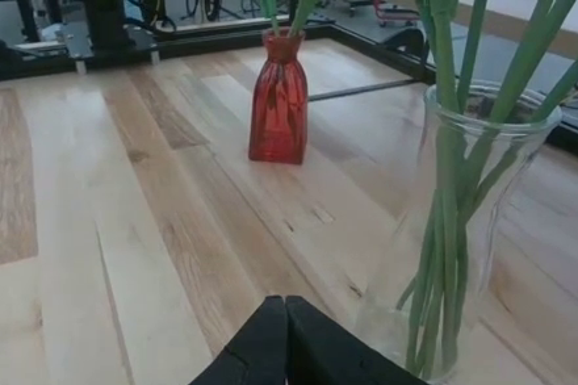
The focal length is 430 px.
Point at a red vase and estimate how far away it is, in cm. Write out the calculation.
Location: (281, 91)
Edge pixels: (276, 162), (287, 37)
Apparent size = √((287 − 276)² + (162 − 37)²) = 125 px
Actual size ≈ 10.6 cm
Distance from the camera = focal length × actual size ÷ apparent size = 430 × 10.6 ÷ 125 = 36.5 cm
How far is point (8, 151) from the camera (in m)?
0.42
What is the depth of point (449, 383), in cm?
22.5
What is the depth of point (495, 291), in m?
0.28
